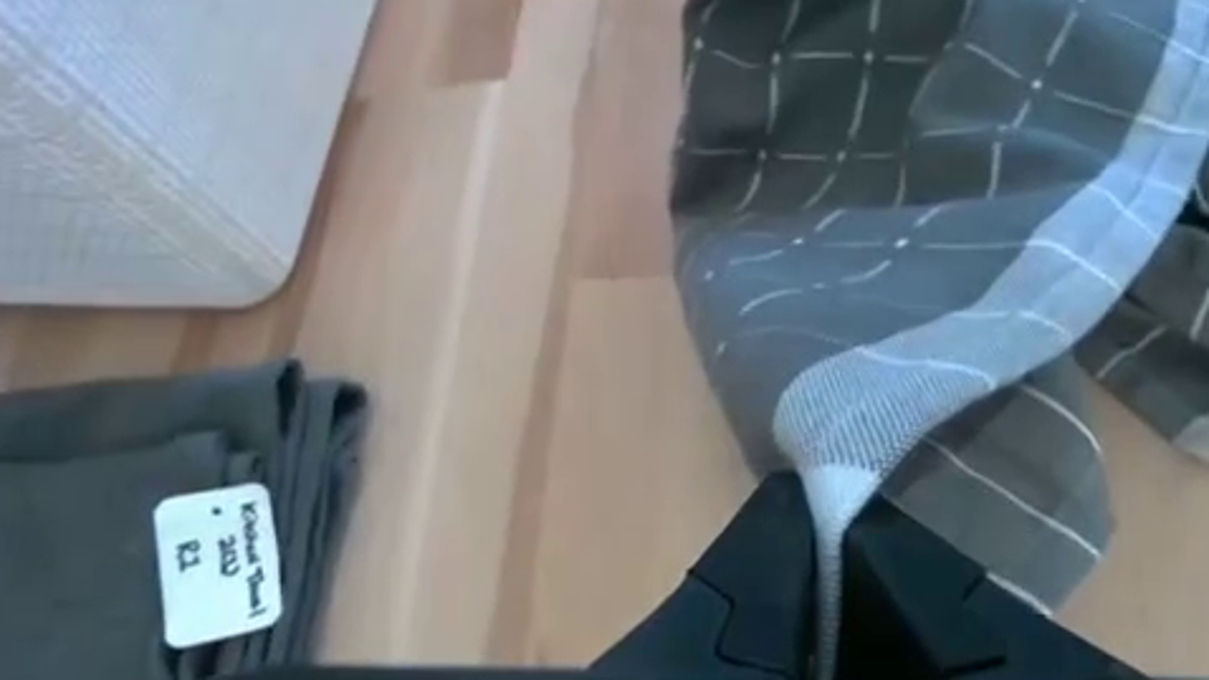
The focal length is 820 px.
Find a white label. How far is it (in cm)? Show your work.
Position in the image: (213, 524)
Endpoints: (211, 492), (225, 635)
Apparent size = sqrt((225 - 211)^2 + (635 - 492)^2) = 144 px
Real size: about 4.9 cm
Depth = focal length * real size / apparent size = 820 * 4.9 / 144 = 27.9 cm
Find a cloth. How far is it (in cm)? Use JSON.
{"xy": [34, 473], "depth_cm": 30.6}
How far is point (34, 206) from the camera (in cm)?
26.7
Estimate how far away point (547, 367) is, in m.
0.315
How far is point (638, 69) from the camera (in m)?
0.368
